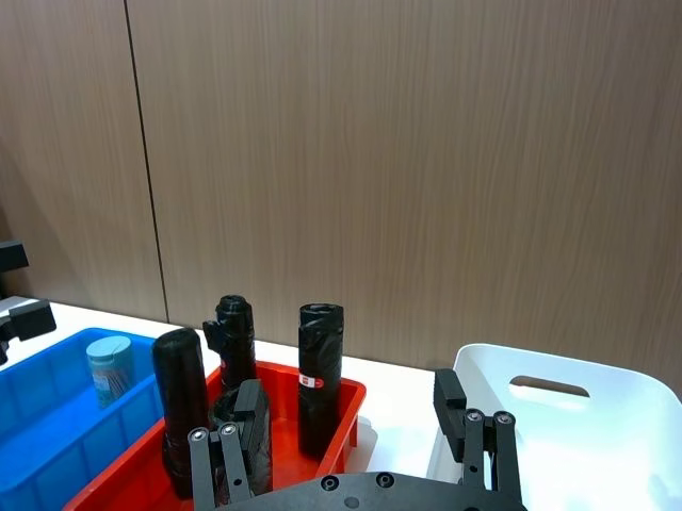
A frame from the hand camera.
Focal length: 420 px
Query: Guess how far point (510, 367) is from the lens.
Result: 45.2 cm
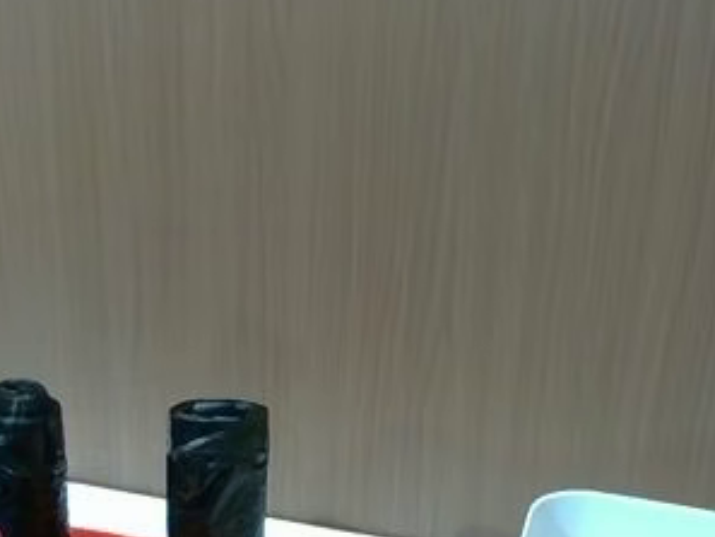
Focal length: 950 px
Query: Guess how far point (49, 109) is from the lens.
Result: 60.1 cm
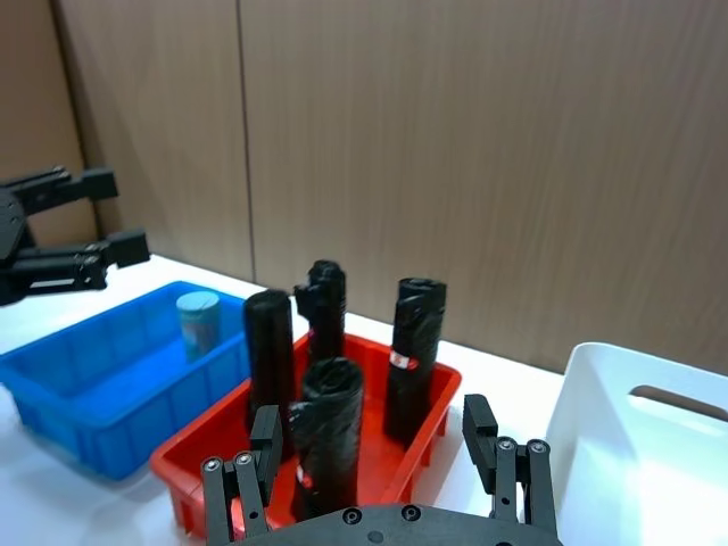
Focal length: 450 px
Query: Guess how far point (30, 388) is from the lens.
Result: 40.0 cm
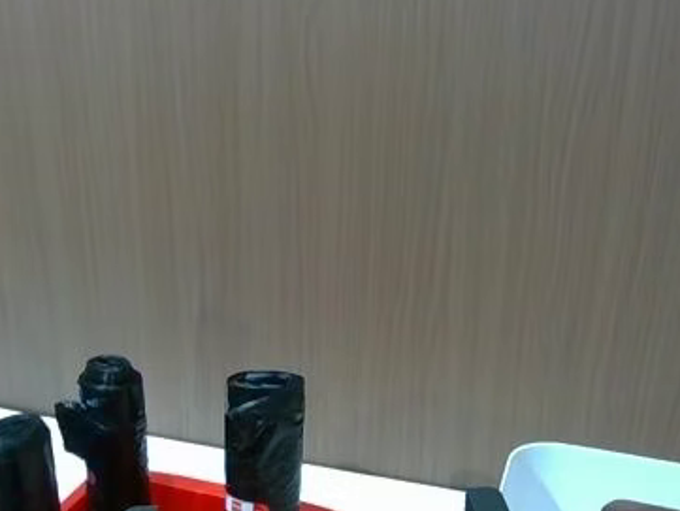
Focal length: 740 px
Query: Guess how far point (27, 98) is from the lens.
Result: 62.4 cm
